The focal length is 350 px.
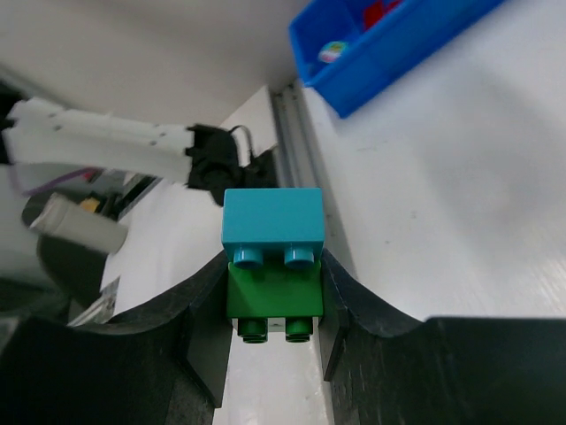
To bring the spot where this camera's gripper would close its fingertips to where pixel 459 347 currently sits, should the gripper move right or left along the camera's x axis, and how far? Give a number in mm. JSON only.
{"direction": "right", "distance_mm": 22}

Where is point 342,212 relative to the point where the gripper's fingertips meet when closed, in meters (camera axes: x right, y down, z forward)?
(0.071, -0.016, 0.288)

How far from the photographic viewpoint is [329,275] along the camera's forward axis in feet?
0.353

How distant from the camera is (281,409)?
36.7 cm

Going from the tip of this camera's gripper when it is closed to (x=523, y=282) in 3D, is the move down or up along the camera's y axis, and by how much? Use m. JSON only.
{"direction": "down", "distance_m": 0.039}

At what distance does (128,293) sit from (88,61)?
0.465 metres

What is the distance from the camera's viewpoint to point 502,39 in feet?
1.270

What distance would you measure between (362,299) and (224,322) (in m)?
0.047

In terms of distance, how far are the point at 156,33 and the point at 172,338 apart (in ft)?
2.218

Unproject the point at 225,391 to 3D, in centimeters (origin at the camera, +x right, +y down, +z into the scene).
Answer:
(-8.2, 22.9, 43.4)

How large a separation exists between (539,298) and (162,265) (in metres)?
0.622

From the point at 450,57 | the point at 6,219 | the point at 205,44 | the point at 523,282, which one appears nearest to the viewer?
the point at 523,282

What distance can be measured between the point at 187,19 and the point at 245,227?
0.622 meters

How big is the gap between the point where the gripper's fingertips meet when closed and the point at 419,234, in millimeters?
247

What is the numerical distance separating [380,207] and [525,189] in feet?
0.470

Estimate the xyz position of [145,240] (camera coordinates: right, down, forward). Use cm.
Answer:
(-33.5, 7.0, 79.8)

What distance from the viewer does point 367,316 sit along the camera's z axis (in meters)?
0.076

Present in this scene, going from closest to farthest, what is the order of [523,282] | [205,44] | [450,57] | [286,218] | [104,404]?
[104,404]
[286,218]
[523,282]
[450,57]
[205,44]

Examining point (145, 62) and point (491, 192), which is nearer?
point (491, 192)

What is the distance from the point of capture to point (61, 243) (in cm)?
171.9

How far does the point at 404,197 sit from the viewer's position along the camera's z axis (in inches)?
15.17

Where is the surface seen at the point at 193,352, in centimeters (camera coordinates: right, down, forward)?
(-2.2, 3.2, 7.8)

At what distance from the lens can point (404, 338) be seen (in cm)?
4.2

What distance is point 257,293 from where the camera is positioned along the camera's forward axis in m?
0.113

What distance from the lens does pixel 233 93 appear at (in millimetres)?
719

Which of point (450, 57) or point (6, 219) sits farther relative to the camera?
point (6, 219)

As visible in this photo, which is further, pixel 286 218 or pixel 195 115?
pixel 195 115
